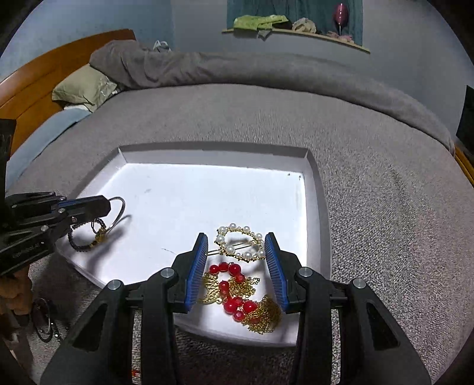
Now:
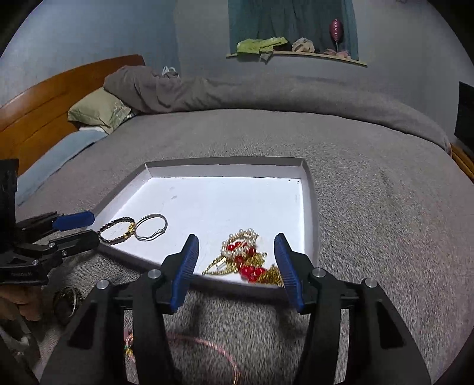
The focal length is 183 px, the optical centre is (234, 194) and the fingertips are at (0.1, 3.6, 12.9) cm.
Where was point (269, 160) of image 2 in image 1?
[265, 148]
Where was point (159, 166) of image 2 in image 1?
[135, 151]
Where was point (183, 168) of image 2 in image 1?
[163, 153]
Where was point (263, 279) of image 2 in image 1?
[253, 317]
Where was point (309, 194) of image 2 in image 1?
[315, 195]
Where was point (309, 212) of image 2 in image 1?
[313, 219]
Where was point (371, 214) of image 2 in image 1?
[383, 226]
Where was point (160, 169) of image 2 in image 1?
[136, 154]
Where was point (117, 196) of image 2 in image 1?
[86, 189]
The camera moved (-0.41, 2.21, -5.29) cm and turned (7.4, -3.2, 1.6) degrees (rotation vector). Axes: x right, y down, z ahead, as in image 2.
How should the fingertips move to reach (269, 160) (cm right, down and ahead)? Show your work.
Match in image 1: (265, 148)
Lens distortion: small
Without the rotation = (265, 148) rotated by (-7.4, 3.2, -1.6) degrees = (274, 171)
Parallax in y = 171 − 160 = 11 px
Pixels from centre = 171 − 194 = -23 px
Depth = (focal length × move down − pixels from centre × move ahead) / parallax = (183 × 2.21 − (-23) × (-5.29)) / 11 = (404.43 − 121.67) / 11 = 282.76 / 11 = 25.7 cm
Right of the camera = (x − centre x) × depth / focal length = (269 − 234) × 25.7 / 183 = 4.9 cm
Down from the camera = (y − centre y) × depth / focal length = (160 − 194) × 25.7 / 183 = -4.8 cm
Offset = (right, down, depth) − fingertips = (4.9, -4.8, 25.7) − (0.1, 3.6, 12.9) = (4.8, -8.4, 12.8) cm
Would the fingertips close on that exact spot? no
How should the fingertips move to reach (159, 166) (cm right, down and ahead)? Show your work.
Match in image 1: (135, 151)
Lens distortion: too large to triangulate
Depth by eye ≈ 31.9 cm
Right of the camera ≈ -14.0 cm
Down from the camera ≈ -5.2 cm
Offset = (right, down, depth) − fingertips = (-14.0, -5.2, 31.9) − (0.1, 3.6, 12.9) = (-14.1, -8.8, 19.0) cm
Would the fingertips close on that exact spot? no
